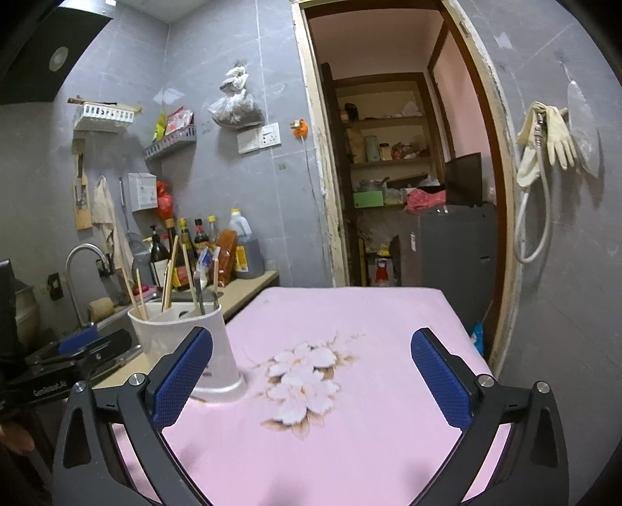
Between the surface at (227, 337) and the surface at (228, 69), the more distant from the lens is the surface at (228, 69).
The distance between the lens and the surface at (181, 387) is 2.9 inches.
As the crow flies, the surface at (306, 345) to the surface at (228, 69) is 42.4 inches.
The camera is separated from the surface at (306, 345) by 15.4 inches.
